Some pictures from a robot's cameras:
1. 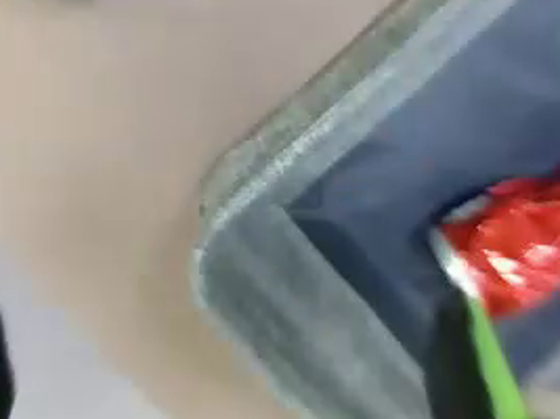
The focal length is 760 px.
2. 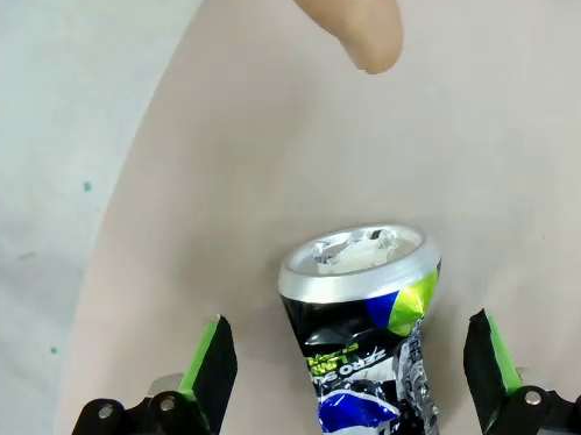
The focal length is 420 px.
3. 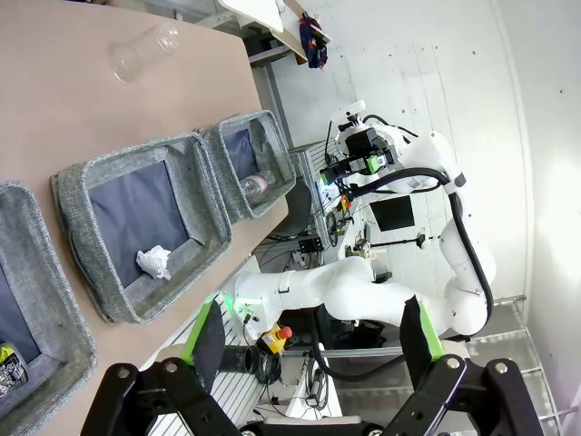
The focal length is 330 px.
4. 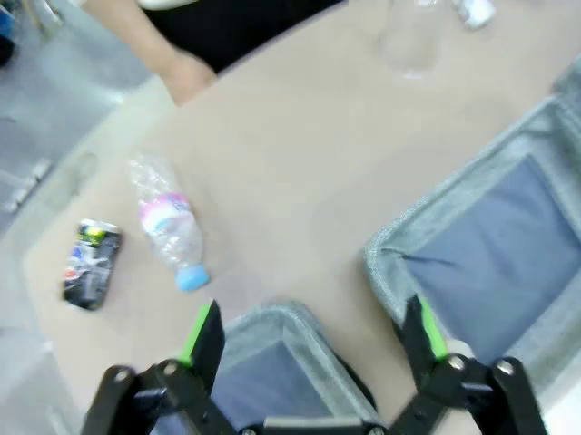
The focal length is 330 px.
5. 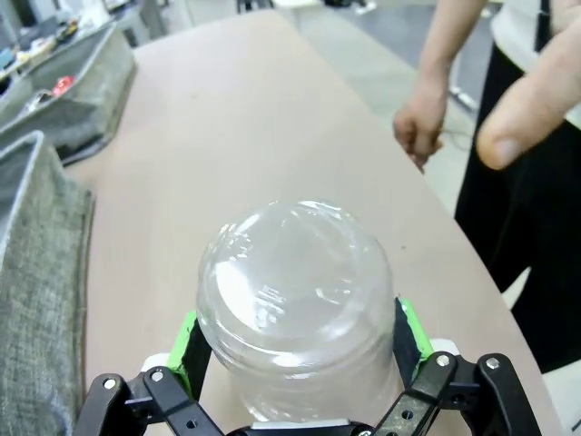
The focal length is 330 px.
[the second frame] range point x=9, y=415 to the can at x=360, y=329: 168 centimeters
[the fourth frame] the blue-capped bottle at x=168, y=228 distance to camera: 32 centimeters
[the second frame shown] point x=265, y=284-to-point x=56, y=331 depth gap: 97 centimeters
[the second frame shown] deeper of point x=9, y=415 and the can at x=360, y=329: point x=9, y=415
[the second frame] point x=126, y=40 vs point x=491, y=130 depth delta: 83 centimeters
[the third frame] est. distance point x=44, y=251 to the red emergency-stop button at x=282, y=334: 88 centimeters
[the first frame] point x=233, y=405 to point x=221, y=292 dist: 11 centimeters
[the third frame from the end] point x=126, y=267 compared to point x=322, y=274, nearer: point x=126, y=267
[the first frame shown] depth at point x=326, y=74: 35 centimeters
